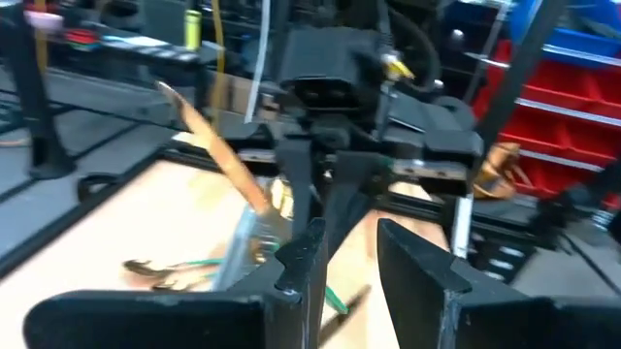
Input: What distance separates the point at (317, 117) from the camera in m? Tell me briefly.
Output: 0.22 m from the camera.
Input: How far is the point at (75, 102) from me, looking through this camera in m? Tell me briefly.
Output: Estimated at 2.93 m.
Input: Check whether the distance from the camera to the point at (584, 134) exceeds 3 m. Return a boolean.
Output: false
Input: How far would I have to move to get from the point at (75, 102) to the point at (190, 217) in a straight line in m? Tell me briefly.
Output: Straight line: 3.16 m.
